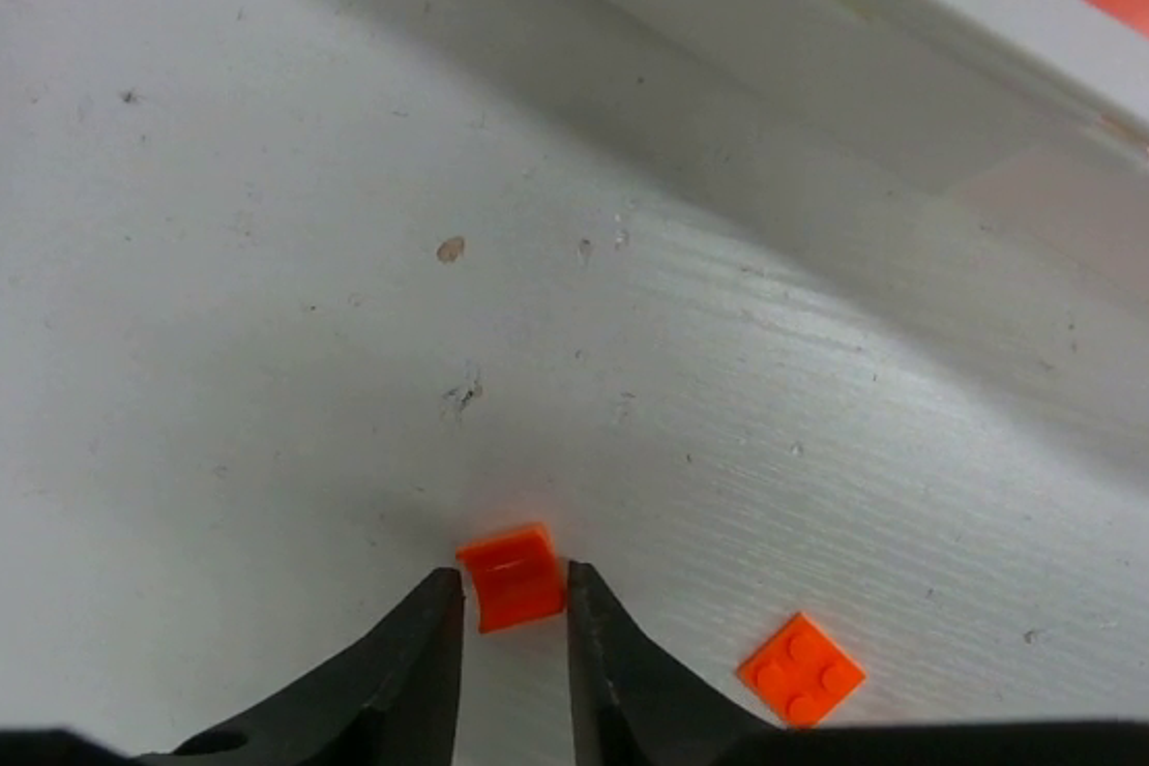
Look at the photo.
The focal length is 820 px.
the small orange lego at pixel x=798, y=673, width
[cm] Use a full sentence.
The width of the small orange lego at pixel x=798, y=673 is 1.6 centimetres.
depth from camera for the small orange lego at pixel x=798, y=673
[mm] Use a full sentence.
From the lens, the small orange lego at pixel x=798, y=673 is about 147 millimetres away.
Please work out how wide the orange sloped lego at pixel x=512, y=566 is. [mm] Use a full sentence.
The orange sloped lego at pixel x=512, y=566 has a width of 16 millimetres.
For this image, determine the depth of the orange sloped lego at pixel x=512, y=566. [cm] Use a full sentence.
Relative to the camera, the orange sloped lego at pixel x=512, y=566 sits at a depth of 15.1 centimetres.
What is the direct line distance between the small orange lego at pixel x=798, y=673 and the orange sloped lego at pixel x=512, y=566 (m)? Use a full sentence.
The straight-line distance between the small orange lego at pixel x=798, y=673 and the orange sloped lego at pixel x=512, y=566 is 0.055 metres.
